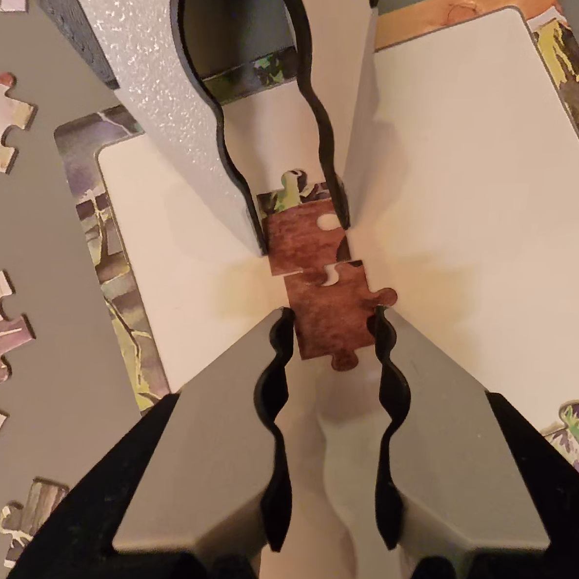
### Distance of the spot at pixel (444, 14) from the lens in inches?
approximately 7.2 inches

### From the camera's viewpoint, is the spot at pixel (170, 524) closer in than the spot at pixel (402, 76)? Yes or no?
yes

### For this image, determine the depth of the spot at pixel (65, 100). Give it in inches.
approximately 7.6 inches

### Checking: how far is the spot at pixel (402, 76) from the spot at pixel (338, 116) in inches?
approximately 2.6 inches

